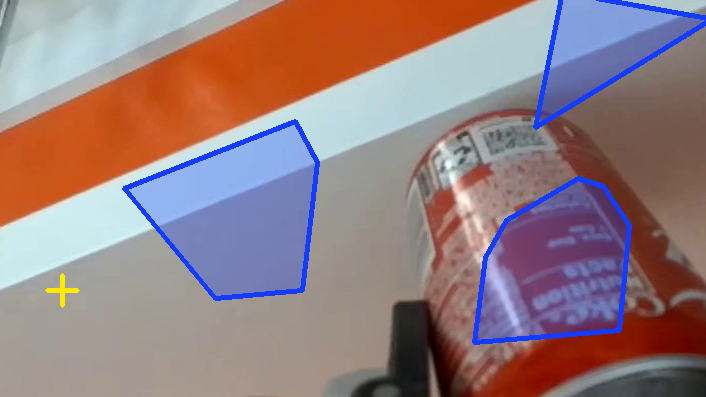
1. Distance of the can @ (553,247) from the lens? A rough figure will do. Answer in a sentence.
The z-distance from the camera to the can @ (553,247) is 13 cm.
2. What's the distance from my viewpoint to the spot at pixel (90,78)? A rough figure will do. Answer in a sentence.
The z-distance from the camera to the spot at pixel (90,78) is 70 cm.
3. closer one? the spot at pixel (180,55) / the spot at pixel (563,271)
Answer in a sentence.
Of the two, the spot at pixel (180,55) and the spot at pixel (563,271), the one nearest the camera is the spot at pixel (563,271).
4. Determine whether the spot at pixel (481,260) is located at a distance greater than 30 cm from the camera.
No
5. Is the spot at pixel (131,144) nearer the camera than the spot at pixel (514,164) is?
No
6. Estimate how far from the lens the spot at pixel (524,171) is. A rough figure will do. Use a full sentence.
The camera's distance to the spot at pixel (524,171) comes out to 16 cm.
